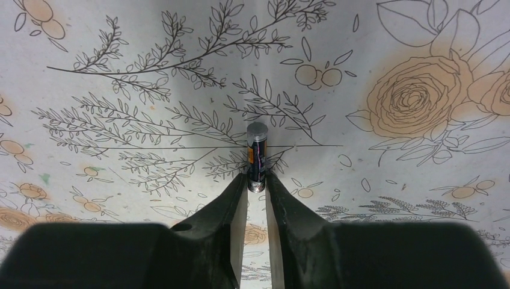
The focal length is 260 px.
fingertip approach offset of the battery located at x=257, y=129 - 0.006m
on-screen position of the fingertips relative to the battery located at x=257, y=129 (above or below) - below
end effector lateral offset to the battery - 0.001m to the right
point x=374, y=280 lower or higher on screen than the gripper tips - lower
